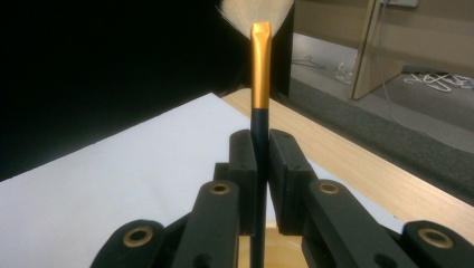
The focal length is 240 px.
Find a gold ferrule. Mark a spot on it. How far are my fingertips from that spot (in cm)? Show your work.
Where the fingertips would meet: at (255, 148), depth ≈ 11.2 cm
Gold ferrule: at (261, 34), depth ≈ 8.4 cm
Ahead = object depth − fingertip depth = 8.4 − 11.2 = -2.8 cm
Right of the fingertips ≈ 0.0 cm
Down from the fingertips ≈ -4.1 cm
Straight-line distance = √(ahead² + right² + down²) = √((-2.8)² + 0.0² + (-4.1)²) = 5.0 cm
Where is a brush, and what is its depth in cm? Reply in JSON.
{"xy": [254, 16], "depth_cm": 8.7}
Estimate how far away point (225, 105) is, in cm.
48.8
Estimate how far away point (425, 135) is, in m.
1.33
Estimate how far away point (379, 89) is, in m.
1.76
